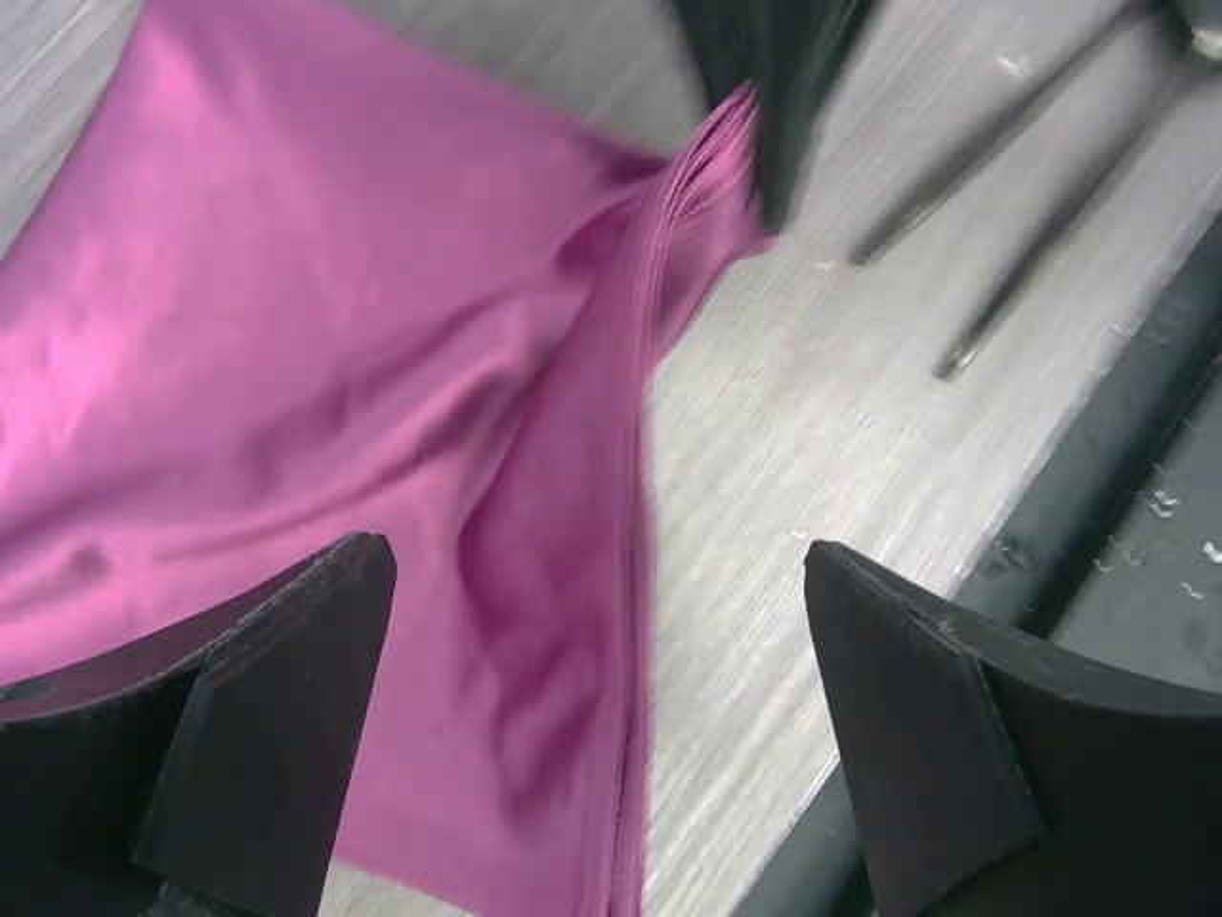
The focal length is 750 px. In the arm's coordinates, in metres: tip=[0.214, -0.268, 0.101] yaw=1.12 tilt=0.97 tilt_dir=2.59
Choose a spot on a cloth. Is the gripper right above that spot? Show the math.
Cloth: pixel (329, 287)
Spot straight below the gripper: (560, 545)
Gap right in the picture ~ -0.070 m
Gap up in the picture ~ 0.077 m
Picture right, in the arm's axes = (cos(yaw), sin(yaw)) = (cos(1.12), sin(1.12)) = (0.436, 0.900)
Picture up, in the arm's axes = (-sin(yaw), cos(yaw)) = (-0.900, 0.436)
Move = gap right * picture right + gap up * picture up = -0.070 * (0.436, 0.900) + 0.077 * (-0.900, 0.436) = (-0.100, -0.029) m
New position = tip + move = (0.214, -0.268) + (-0.100, -0.029) = (0.114, -0.297) m
Distance to move = sqrt((-0.100)**2 + (-0.029)**2) = 0.104 m
Lined up (within 0.02 m)? 0.104 >= 0.02, so no
